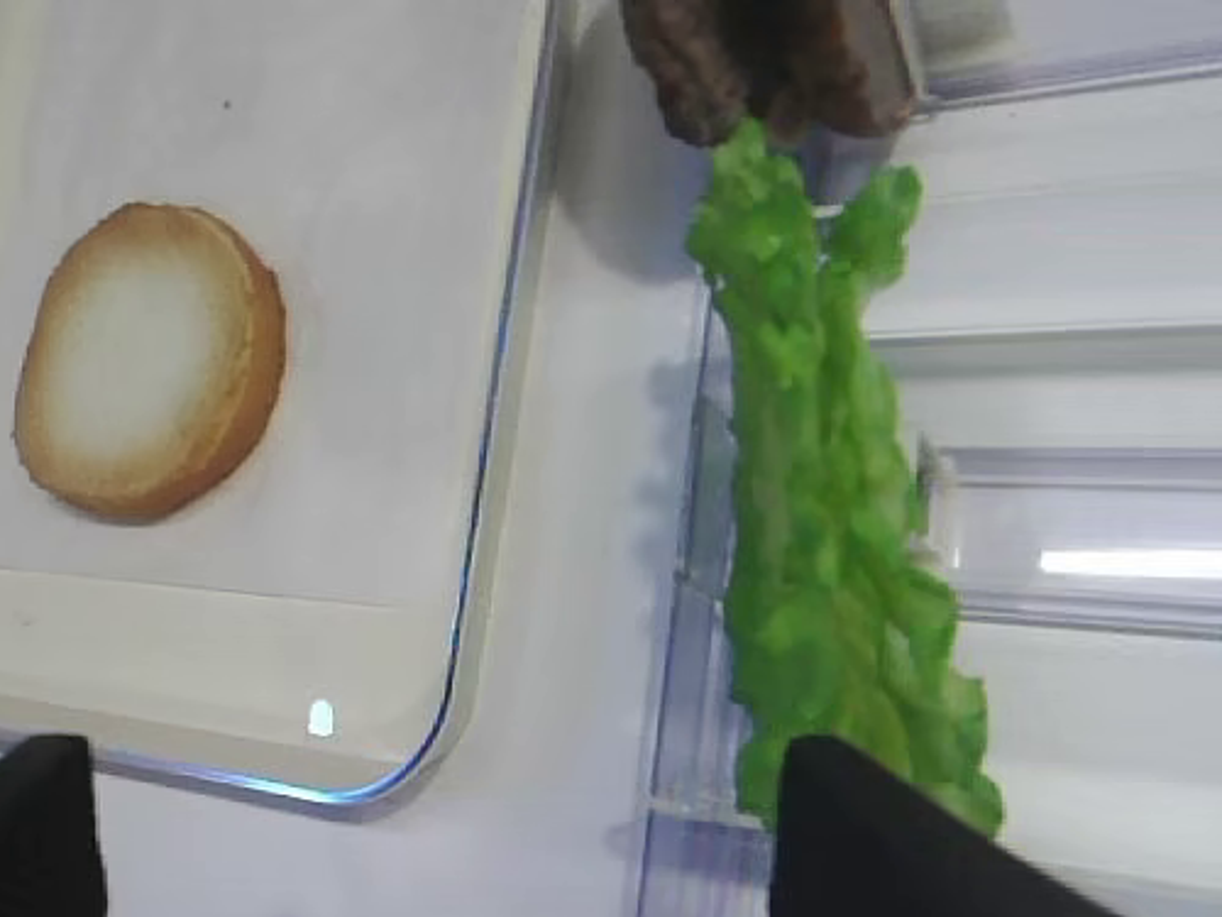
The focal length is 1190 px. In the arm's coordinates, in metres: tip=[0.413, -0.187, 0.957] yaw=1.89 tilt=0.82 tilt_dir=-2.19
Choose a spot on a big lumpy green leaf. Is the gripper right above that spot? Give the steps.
Big lumpy green leaf: at (839, 622)
Going straight down, the gripper lands at: (830, 831)
Offset right in the picture ≈ 0.029 m
Offset up in the picture ≈ 0.024 m
Picture right, in the arm's axes = (cos(yaw), sin(yaw)) = (cos(1.89), sin(1.89)) = (-0.314, 0.949)
Picture up, in the arm's axes = (-sin(yaw), cos(yaw)) = (-0.949, -0.314)
Move = offset right × picture right + offset up × picture up = 0.029 × (-0.314, 0.949) + 0.024 × (-0.949, -0.314) = (-0.032, 0.020) m
New position = tip + move = (0.413, -0.187) + (-0.032, 0.020) = (0.381, -0.167) m
Length of the move = √((-0.032)² + 0.020²) = 0.038 m
Lined up (within 0.02 m)? 0.038 ≥ 0.02, so no
